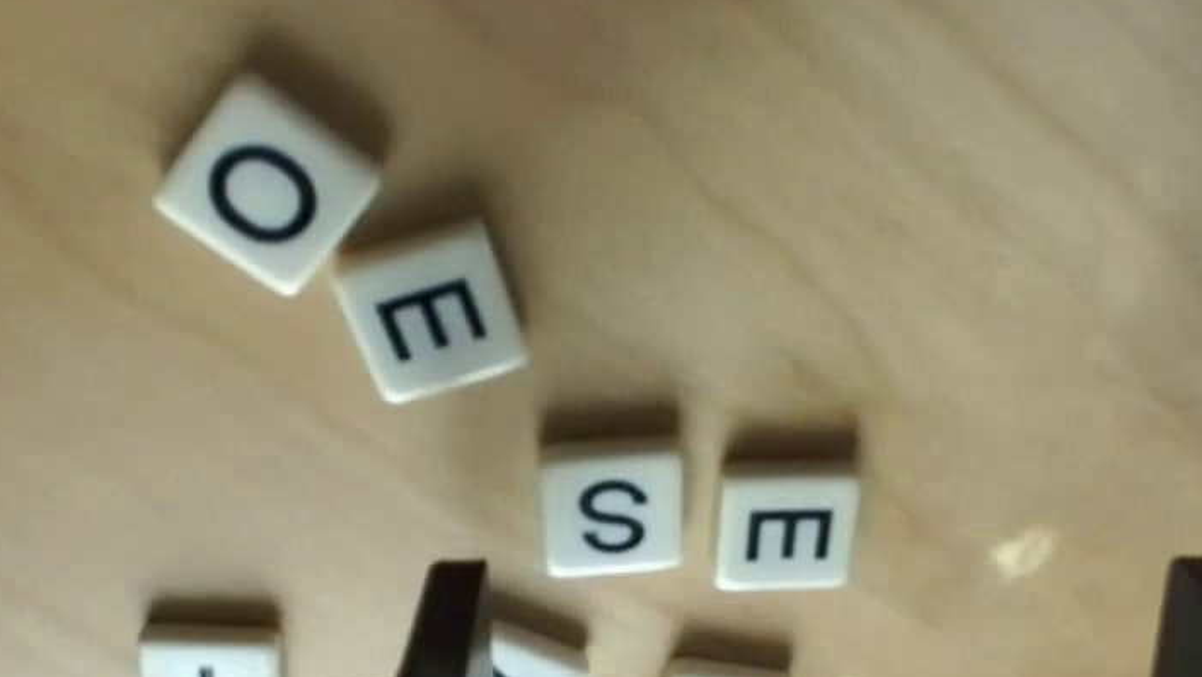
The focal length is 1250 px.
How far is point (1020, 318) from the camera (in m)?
0.16
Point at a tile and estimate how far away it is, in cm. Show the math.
Position in the image: (266, 191)
Edge pixels: (196, 135), (340, 241)
Size in pixels = sqrt((340 - 196)**2 + (241 - 135)**2) = 179 px
True size ~ 1.8 cm
Depth = focal length * true size / size in pixels = 1250 * 1.8 / 179 = 12.6 cm
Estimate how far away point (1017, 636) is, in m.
0.18
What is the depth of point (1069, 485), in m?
0.17
